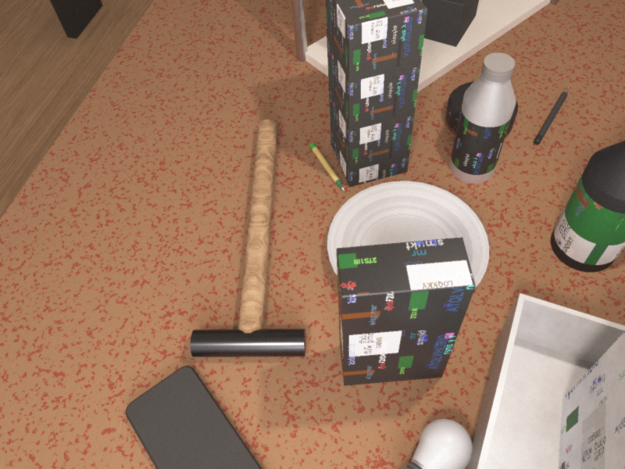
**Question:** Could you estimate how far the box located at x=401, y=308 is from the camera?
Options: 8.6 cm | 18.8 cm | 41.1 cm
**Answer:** 41.1 cm

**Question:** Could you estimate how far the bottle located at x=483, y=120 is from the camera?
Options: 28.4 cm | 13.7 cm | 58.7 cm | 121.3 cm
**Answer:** 58.7 cm

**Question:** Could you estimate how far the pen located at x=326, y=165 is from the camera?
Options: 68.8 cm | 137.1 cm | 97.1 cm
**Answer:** 68.8 cm

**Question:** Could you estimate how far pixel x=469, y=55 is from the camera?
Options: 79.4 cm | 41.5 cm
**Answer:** 79.4 cm

